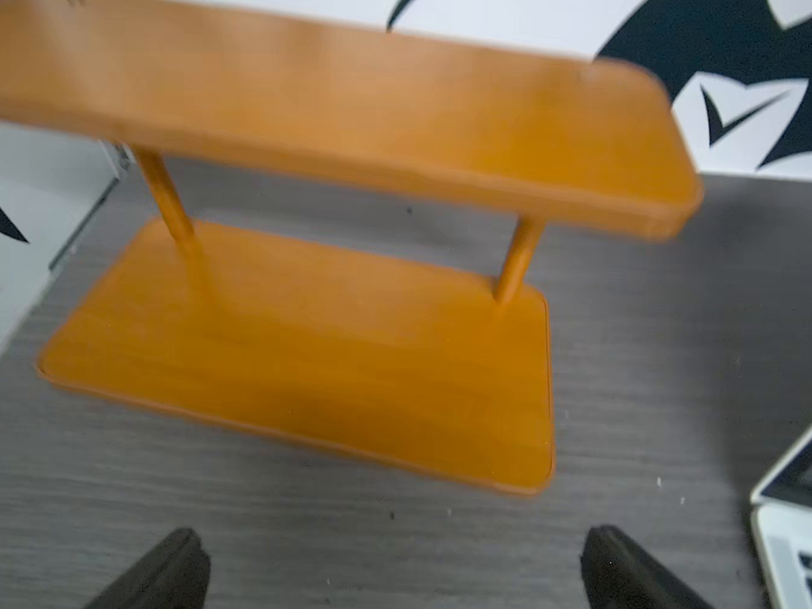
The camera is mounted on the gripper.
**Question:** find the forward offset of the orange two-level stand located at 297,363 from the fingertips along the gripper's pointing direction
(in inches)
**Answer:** 5.3 inches

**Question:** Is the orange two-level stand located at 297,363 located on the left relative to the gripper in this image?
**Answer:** Yes

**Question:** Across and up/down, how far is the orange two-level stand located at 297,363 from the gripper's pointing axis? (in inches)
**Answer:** 2.0 inches left, 1.4 inches down

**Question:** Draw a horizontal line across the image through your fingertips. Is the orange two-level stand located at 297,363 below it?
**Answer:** No

